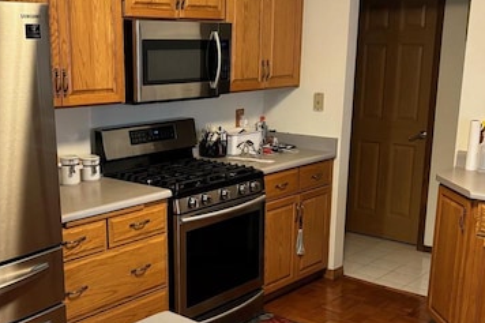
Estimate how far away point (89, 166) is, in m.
3.26
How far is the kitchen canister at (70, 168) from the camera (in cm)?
316.4
